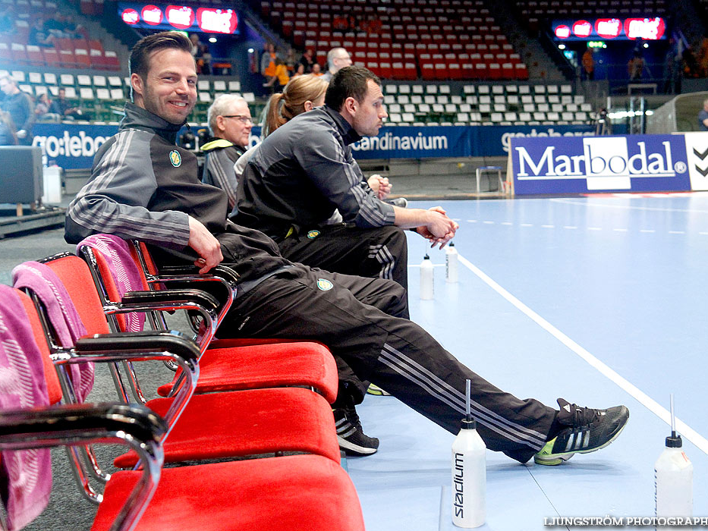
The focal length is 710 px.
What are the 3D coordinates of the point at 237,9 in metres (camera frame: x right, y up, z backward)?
(-3.78, 8.28, -23.06)

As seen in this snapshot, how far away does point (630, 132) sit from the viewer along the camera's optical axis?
17182 millimetres

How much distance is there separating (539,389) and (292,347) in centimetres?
131

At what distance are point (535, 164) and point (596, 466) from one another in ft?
38.5

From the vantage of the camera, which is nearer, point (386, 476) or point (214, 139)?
point (386, 476)

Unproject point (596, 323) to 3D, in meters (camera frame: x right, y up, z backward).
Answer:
(1.43, -0.34, -4.21)

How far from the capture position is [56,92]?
54.7ft

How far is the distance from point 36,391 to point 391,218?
2.18 m

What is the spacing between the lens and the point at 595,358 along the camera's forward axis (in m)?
3.52

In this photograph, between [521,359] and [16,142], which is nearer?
[521,359]

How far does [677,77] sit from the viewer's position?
22.0m

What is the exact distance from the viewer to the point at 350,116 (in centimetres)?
325

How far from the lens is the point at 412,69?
72.9 ft

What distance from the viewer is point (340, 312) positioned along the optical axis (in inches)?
89.7

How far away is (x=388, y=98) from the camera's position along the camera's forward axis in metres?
20.2

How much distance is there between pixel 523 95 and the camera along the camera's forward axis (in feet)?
69.6

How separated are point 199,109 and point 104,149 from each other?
52.0 ft

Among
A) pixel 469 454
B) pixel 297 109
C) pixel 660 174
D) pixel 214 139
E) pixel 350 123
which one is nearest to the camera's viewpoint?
pixel 469 454

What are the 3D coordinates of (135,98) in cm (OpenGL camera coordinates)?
(-76, 58, -249)

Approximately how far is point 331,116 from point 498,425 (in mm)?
1652

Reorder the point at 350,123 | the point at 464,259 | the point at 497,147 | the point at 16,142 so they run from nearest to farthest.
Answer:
the point at 350,123 < the point at 464,259 < the point at 16,142 < the point at 497,147

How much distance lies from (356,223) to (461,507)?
1.69 meters

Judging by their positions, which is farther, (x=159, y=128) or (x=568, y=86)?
(x=568, y=86)
